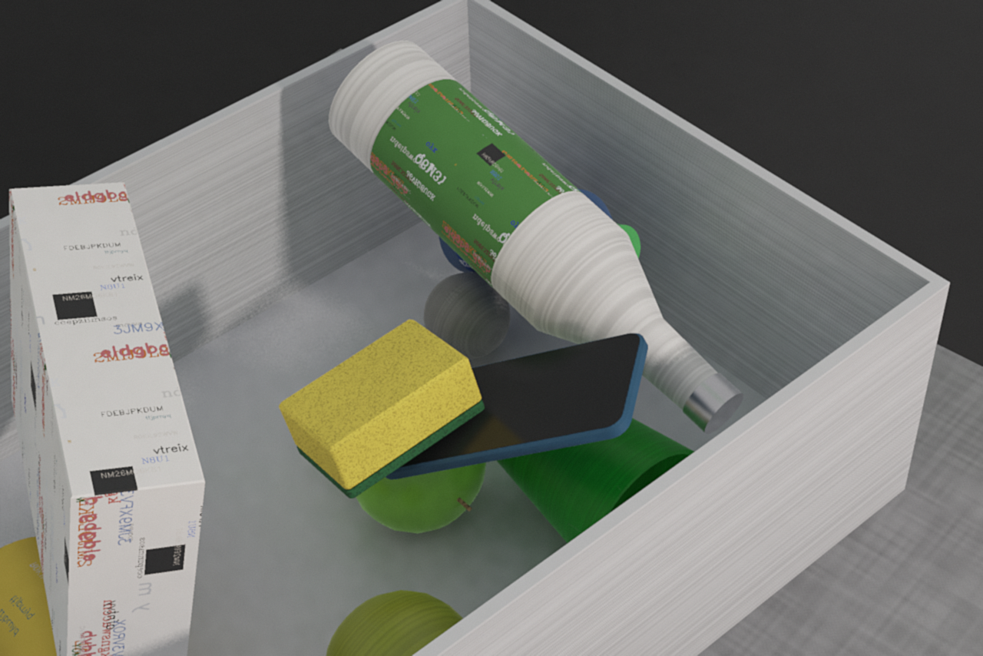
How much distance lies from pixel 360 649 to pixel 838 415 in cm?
28.1

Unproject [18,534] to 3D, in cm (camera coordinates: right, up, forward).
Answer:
(-28.5, -12.4, 102.0)

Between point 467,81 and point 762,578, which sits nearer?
point 762,578

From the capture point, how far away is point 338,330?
3.743 ft

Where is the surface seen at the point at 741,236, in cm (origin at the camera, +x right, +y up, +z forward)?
(15.1, 5.5, 102.4)

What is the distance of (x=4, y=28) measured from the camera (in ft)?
8.470

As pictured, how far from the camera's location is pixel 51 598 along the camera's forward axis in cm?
86.3

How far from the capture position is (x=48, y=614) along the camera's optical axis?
2.916 feet

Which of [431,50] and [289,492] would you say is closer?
[289,492]

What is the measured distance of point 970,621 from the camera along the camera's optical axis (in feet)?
3.150

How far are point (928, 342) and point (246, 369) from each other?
44.1 centimetres

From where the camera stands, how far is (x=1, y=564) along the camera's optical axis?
0.914 meters

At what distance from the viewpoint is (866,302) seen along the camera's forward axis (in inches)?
37.95

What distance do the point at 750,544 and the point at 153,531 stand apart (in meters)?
0.330

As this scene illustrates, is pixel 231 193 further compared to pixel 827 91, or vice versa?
pixel 827 91

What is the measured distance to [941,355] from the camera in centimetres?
111.4

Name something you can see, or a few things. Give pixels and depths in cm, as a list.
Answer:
- sponge [382,407]: 89.0 cm
- bottle [514,218]: 95.7 cm

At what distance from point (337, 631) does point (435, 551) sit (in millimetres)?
130
